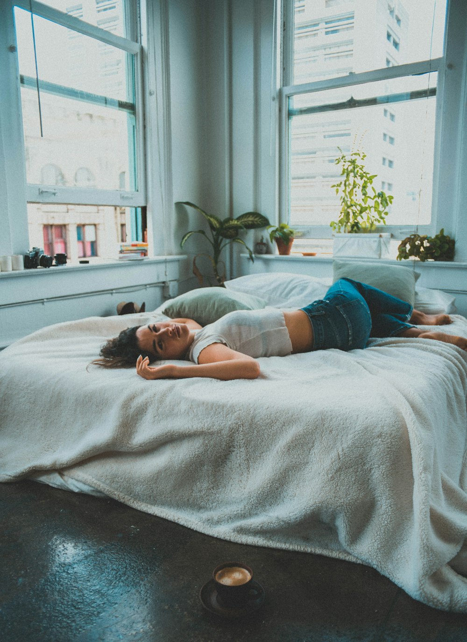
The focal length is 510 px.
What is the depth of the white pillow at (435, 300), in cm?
306.4
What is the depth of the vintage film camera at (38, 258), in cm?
291.8
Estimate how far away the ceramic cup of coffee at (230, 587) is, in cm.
121.4
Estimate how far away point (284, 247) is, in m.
4.039
